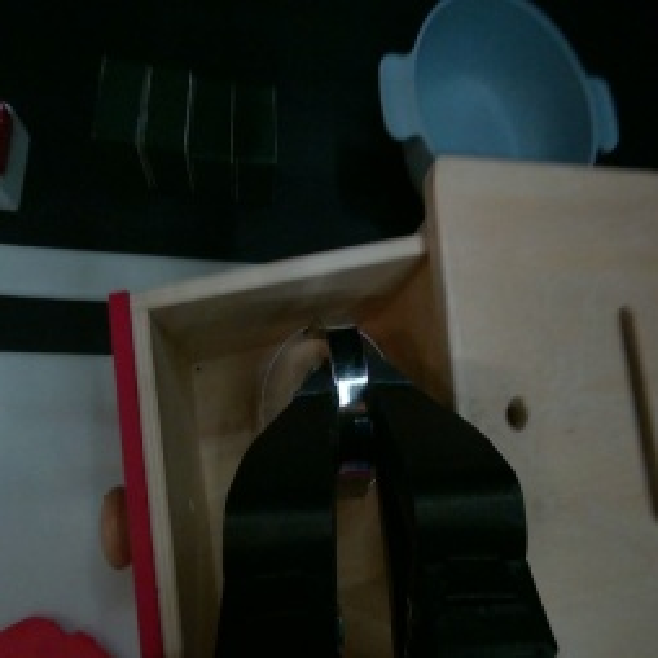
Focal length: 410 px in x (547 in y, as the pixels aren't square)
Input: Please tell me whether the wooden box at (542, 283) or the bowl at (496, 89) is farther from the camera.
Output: the bowl
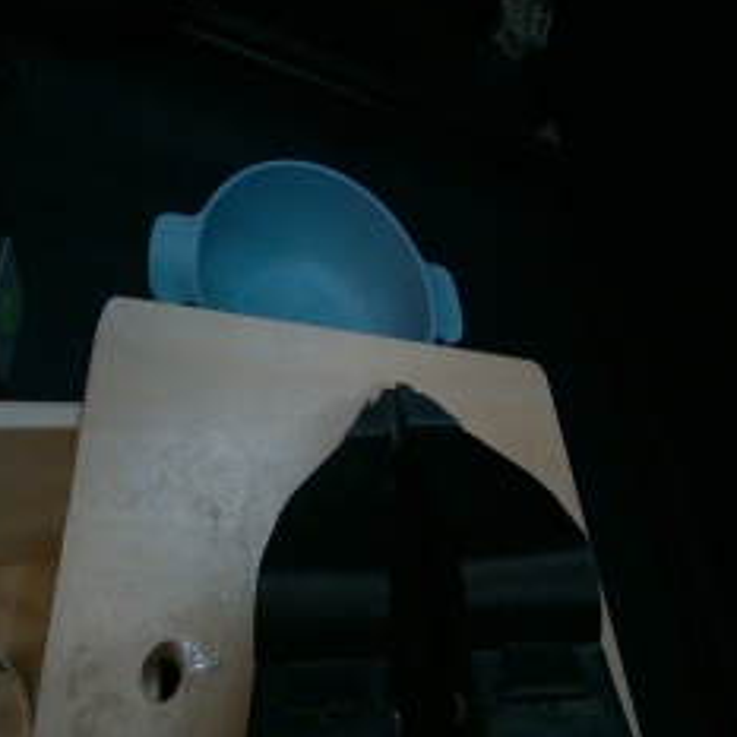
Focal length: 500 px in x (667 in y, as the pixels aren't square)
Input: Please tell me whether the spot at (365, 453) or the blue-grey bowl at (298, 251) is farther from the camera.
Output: the blue-grey bowl at (298, 251)
